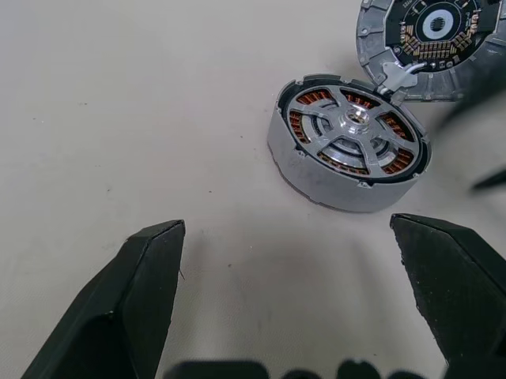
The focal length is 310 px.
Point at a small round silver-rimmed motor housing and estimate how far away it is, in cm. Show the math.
Pixel: (352, 150)
Opposite edges: (270, 123), (426, 166)
Size in the image = √((426 - 270)² + (166 - 123)²) = 162 px
Actual size ≈ 8.5 cm
Distance = focal length · actual size / size in the image = 310 · 8.5 / 162 = 16.3 cm
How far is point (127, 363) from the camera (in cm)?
6.4
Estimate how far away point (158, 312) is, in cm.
7.7
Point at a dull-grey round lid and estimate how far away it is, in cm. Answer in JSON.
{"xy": [422, 49], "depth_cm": 16.4}
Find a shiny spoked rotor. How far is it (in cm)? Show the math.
Pixel: (343, 124)
Opposite edges: (290, 100), (417, 163)
Size in the image = √((417 - 290)² + (163 - 100)²) = 142 px
Actual size ≈ 7.5 cm
Distance = focal length · actual size / size in the image = 310 · 7.5 / 142 = 16.4 cm
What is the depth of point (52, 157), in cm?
15.1
